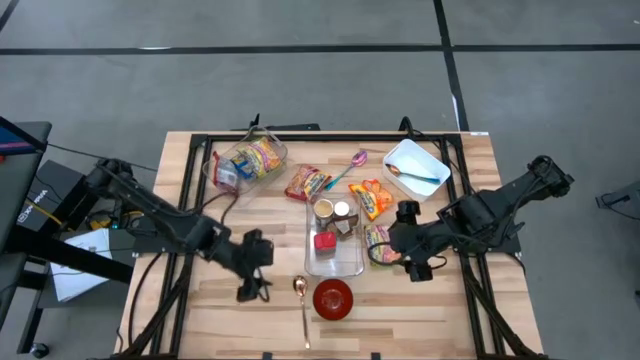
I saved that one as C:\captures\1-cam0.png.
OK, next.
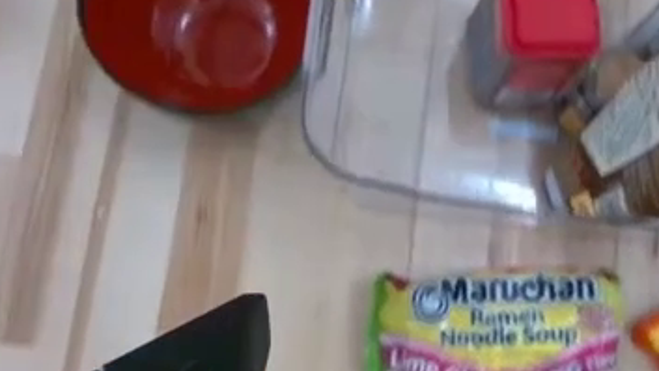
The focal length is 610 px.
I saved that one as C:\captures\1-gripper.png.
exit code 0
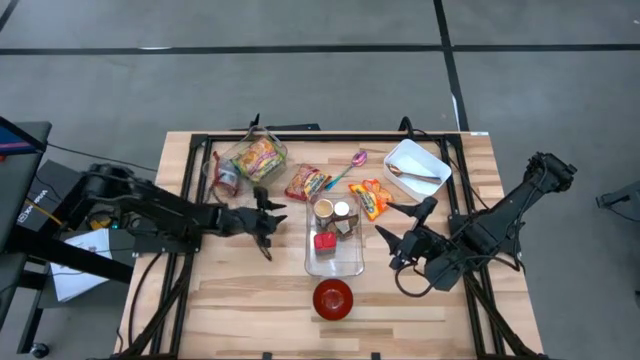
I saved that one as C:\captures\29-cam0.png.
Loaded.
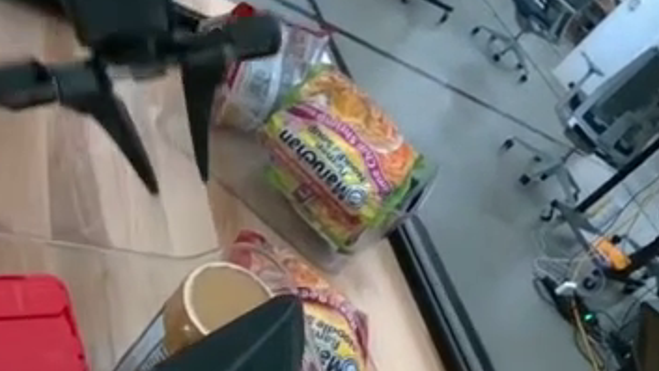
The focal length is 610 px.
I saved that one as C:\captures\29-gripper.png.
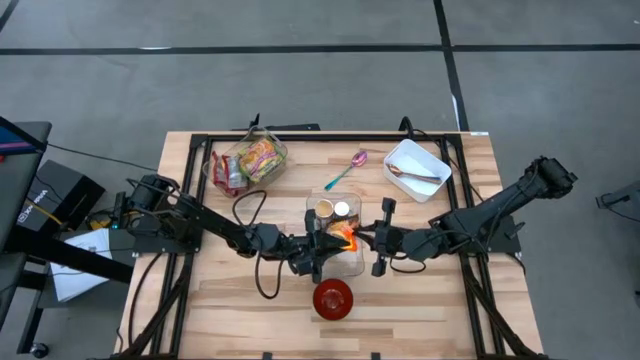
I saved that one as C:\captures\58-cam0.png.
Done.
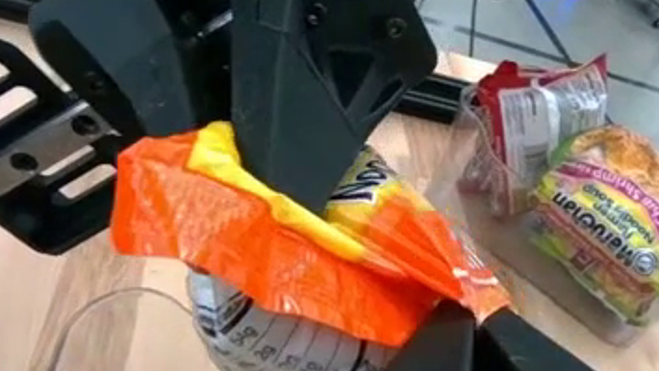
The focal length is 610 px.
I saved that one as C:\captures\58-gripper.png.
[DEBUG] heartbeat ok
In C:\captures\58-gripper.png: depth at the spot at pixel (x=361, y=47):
14.6 centimetres
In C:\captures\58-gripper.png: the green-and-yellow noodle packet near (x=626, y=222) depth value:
44.5 centimetres
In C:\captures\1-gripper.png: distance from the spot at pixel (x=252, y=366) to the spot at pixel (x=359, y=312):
24.6 centimetres
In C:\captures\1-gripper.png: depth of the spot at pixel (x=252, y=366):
9.8 centimetres
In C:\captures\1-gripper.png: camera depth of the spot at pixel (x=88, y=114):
36.7 centimetres
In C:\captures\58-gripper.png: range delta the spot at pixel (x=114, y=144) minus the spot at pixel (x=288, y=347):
7.4 centimetres
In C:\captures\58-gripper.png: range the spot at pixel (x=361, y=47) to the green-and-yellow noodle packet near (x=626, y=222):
37.8 centimetres
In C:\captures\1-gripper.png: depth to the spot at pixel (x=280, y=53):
33.4 centimetres
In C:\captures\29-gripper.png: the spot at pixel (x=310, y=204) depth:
57.6 centimetres
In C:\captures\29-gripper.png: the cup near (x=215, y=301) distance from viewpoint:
33.7 centimetres
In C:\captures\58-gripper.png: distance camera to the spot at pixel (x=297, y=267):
9.6 centimetres
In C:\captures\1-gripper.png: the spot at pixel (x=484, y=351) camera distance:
29.6 centimetres
